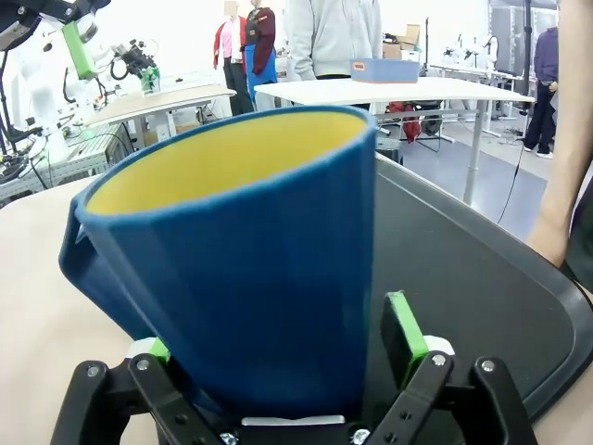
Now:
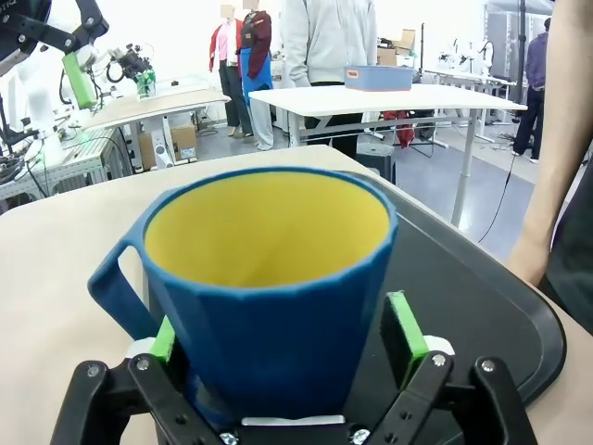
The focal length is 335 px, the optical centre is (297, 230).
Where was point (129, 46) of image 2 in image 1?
[132, 42]
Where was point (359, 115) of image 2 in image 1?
[366, 106]
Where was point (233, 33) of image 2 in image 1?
[237, 31]
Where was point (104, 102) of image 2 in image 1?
[108, 100]
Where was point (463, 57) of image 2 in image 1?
[468, 52]
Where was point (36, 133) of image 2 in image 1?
[40, 130]
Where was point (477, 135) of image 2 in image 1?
[484, 130]
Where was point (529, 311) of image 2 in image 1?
[557, 291]
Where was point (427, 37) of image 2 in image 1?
[432, 32]
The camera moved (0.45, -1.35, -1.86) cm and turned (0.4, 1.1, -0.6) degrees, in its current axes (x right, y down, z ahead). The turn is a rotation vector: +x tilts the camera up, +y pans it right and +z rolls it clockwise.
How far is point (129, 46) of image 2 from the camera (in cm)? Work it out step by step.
Match in image 1: (132, 42)
Lens distortion: too large to triangulate
Estimated depth ≈ 124.8 cm
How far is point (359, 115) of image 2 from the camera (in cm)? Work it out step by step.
Match in image 1: (366, 106)
Lens distortion: too large to triangulate
Estimated depth ≈ 139.1 cm
